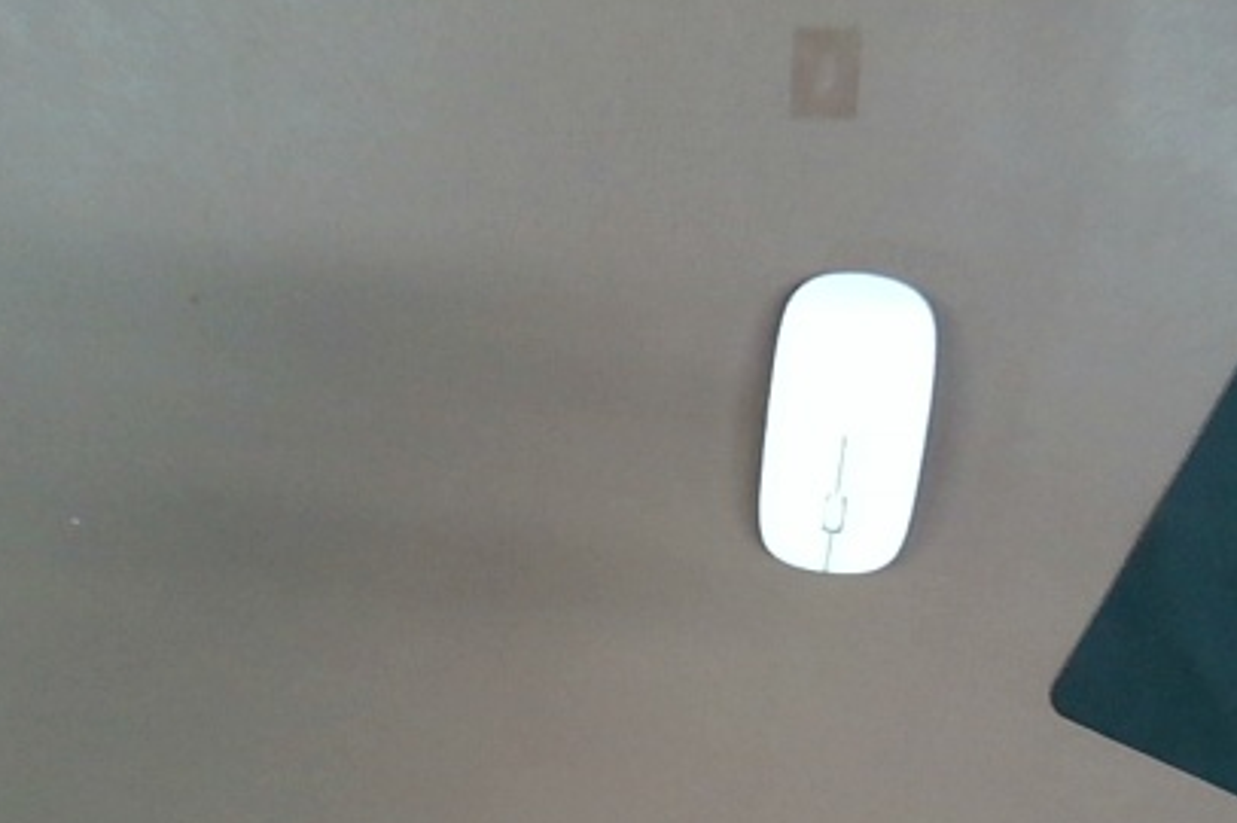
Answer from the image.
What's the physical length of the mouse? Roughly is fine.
Around 112 mm.
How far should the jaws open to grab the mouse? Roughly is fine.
Around 57 mm.
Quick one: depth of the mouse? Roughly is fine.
Around 430 mm.
